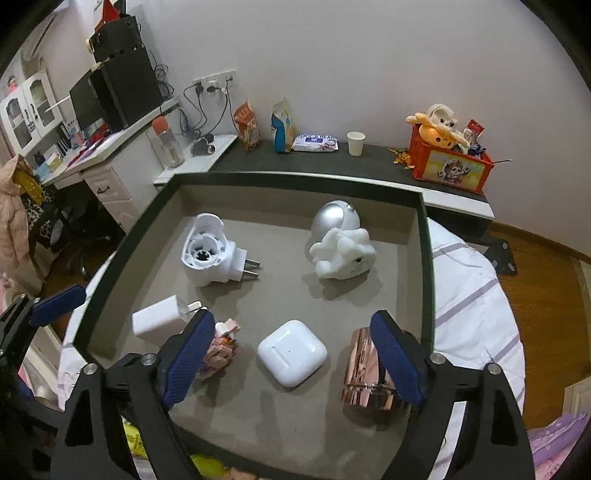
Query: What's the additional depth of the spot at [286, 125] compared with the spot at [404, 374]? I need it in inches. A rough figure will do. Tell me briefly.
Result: It's 30 inches farther away.
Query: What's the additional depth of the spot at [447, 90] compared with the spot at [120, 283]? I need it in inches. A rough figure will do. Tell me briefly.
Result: It's 15 inches farther away.
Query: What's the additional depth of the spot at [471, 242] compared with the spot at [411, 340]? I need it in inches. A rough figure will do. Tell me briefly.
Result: It's 25 inches farther away.
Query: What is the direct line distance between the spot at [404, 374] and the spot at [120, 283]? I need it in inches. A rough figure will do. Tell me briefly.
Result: Estimated: 10 inches.
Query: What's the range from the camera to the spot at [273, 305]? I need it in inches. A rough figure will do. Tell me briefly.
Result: Approximately 8 inches.
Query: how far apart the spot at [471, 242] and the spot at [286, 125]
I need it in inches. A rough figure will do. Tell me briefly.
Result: roughly 36 inches
